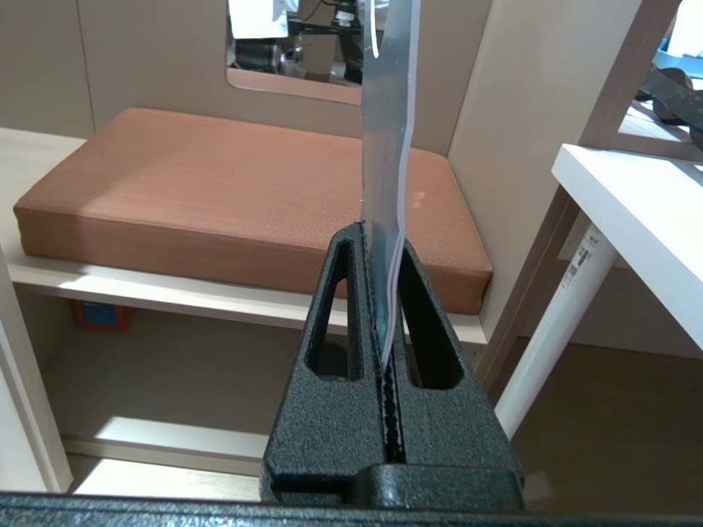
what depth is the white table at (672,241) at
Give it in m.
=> Somewhere near 0.363 m.
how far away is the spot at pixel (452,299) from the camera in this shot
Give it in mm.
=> Around 702 mm.
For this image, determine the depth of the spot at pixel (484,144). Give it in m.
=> About 0.815 m from the camera.
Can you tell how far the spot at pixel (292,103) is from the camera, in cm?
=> Around 97.5 cm.
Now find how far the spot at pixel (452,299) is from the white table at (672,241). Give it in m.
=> Around 0.358 m.
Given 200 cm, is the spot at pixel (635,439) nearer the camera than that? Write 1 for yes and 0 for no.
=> 1
